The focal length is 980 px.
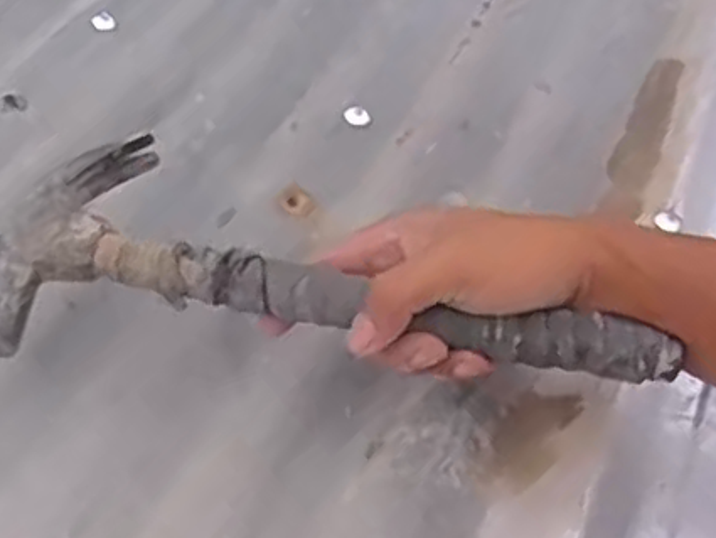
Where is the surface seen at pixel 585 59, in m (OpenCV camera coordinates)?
(0.171, -0.157, 0.727)

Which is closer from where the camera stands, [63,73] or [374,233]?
[374,233]

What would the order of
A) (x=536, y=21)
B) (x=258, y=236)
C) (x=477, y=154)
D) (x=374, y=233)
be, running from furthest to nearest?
(x=536, y=21) → (x=477, y=154) → (x=258, y=236) → (x=374, y=233)

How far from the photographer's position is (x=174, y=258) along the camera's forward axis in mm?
474

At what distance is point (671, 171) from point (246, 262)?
31.7cm

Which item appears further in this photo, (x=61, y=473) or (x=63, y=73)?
(x=63, y=73)

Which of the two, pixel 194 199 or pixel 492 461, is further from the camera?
pixel 194 199

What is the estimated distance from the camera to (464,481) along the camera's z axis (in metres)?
0.490

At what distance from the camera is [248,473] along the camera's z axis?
497 millimetres

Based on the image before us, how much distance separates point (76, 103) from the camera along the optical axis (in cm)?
66.0

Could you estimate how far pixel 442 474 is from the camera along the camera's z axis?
49.0 centimetres

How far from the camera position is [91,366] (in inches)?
20.72

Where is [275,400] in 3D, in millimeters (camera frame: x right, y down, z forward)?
(-44, 69, 522)

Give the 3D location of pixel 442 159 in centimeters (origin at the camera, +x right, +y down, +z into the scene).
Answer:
(5.6, -7.2, 64.3)

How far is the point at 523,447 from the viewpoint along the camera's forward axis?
0.507 m

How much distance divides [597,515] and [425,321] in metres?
0.133

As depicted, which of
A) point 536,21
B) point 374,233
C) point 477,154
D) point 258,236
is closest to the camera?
point 374,233

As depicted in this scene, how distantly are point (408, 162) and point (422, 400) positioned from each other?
0.182 metres

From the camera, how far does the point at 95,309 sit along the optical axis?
1.775 ft

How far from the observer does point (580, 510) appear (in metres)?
0.481

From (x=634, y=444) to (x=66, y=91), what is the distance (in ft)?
1.421

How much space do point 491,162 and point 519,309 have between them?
228mm

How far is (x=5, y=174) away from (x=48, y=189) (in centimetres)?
13.4
